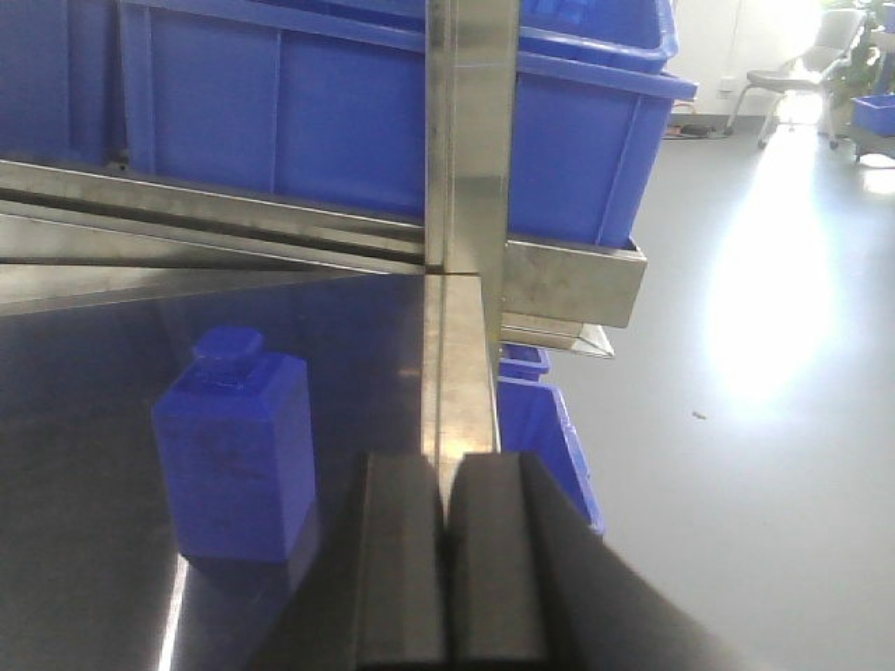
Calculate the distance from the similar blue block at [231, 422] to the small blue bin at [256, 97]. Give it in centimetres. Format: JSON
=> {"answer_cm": 38.9}
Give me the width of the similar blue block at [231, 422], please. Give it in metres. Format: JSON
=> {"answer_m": 0.058}
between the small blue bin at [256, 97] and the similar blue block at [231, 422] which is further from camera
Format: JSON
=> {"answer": "small blue bin"}
